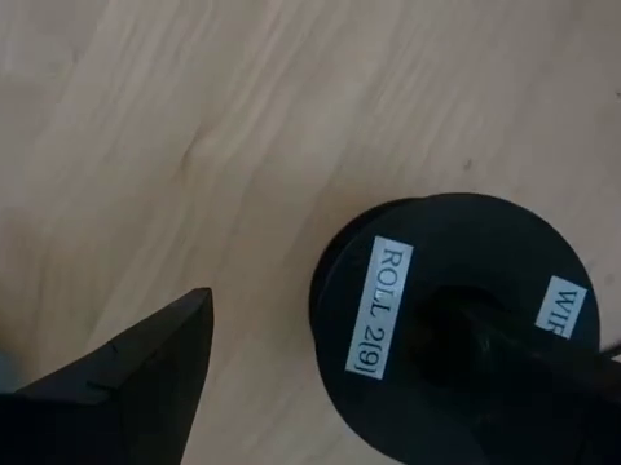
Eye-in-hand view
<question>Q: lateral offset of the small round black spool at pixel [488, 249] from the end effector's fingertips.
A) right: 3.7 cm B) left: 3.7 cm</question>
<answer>A</answer>
